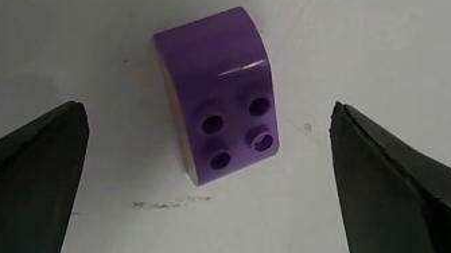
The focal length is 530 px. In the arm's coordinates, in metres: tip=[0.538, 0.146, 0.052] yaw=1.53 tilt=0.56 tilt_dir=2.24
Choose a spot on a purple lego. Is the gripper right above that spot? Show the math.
Purple lego: pixel (216, 62)
Spot straight below the gripper: (189, 92)
Error right in the image: about 0.011 m
Error up in the image: about 0.006 m
Image right, in the arm's axes = (cos(yaw), sin(yaw)) = (cos(1.53), sin(1.53)) = (0.041, 0.999)
Image up, in the arm's axes = (-sin(yaw), cos(yaw)) = (-0.999, 0.041)
Move = error right * image right + error up * image up = 0.011 * (0.041, 0.999) + 0.006 * (-0.999, 0.041) = (-0.006, 0.011) m
Target = tip + move = (0.538, 0.146) + (-0.006, 0.011) = (0.532, 0.157) m
Length of the move = sqrt((-0.006)^2 + 0.011^2) = 0.013 m
Lined up (within 0.02 m)? 0.013 < 0.02, so yes
